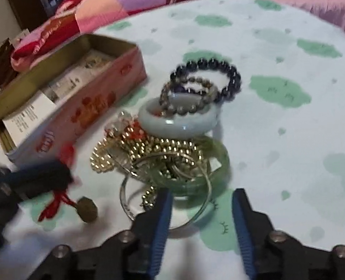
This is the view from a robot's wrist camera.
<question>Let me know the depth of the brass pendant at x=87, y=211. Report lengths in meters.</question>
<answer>About 0.165 meters from the camera.</answer>
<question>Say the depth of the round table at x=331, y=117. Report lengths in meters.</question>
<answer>About 0.179 meters from the camera.</answer>
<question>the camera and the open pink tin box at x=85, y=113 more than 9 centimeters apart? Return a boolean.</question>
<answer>true</answer>
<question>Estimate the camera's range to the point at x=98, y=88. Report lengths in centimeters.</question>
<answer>About 22.9 centimeters.</answer>
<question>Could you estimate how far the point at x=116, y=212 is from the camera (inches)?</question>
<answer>Roughly 6.8 inches from the viewpoint.</answer>
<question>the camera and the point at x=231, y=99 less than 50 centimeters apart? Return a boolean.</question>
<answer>true</answer>
